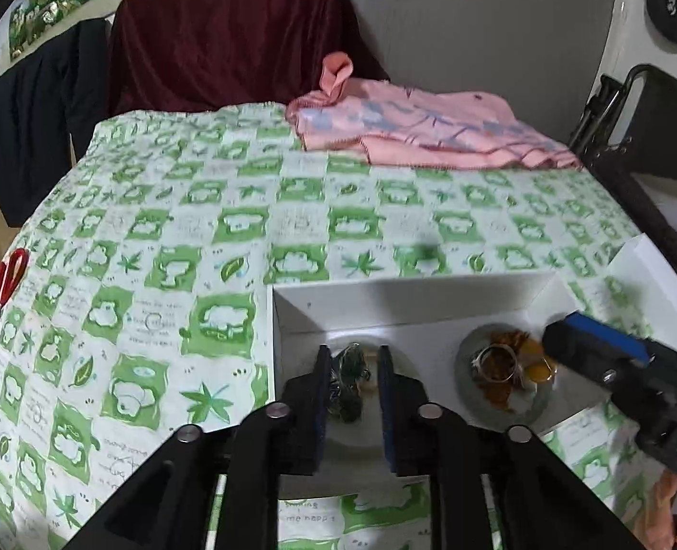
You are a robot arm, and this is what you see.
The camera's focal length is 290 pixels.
**What's the range from the camera to the pink cloth at pixel <425, 133>?
a. 27 inches
b. 14 inches**
b

**What's the range from the camera to the white open box at pixel <401, 300>?
a. 6 inches
b. 3 inches**
a

**What's the range from the camera to pixel <370, 238>?
a. 9 inches
b. 46 inches
c. 27 inches
d. 16 inches**
a

**What's the range from the camera to pixel <485, 312>?
a. 7 inches
b. 12 inches**
a

**What's the range from the camera to pixel <192, 270>?
a. 2 inches
b. 3 inches
c. 8 inches
d. 5 inches**
c

**What's the range from the camera to pixel <372, 409>? (Unit: inches) A rough figure will do.**
6 inches.

